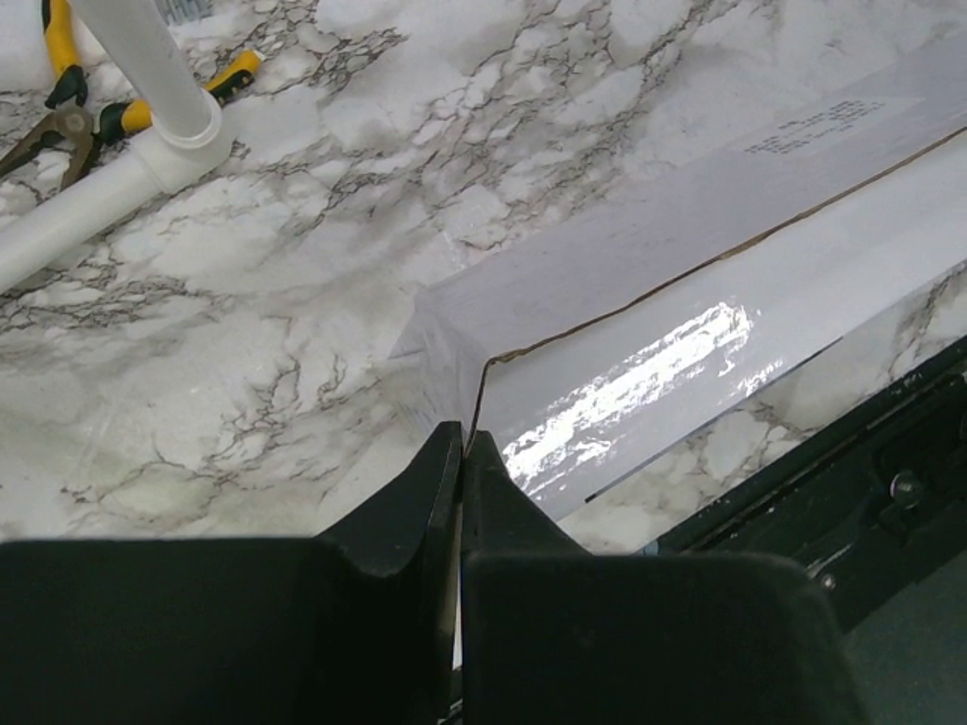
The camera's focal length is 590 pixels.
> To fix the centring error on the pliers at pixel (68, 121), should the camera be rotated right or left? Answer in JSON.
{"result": "left"}
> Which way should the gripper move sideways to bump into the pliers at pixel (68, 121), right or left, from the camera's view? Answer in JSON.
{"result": "left"}
